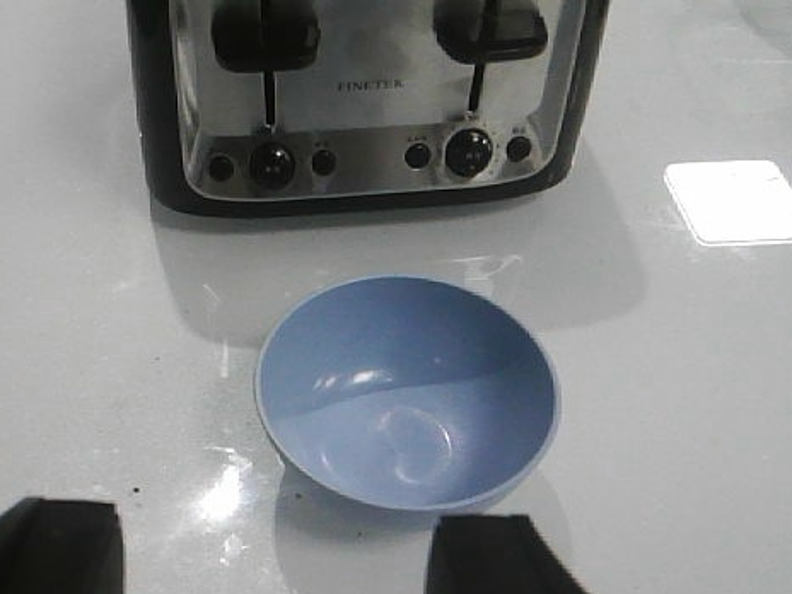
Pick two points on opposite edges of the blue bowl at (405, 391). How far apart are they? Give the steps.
Real span: about 13.3 cm
Opposite edges: (256, 394), (557, 394)
Span in the image = 557 - 256 = 301 px
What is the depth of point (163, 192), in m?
0.501
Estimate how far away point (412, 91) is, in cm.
46.2
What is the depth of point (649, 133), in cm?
57.8
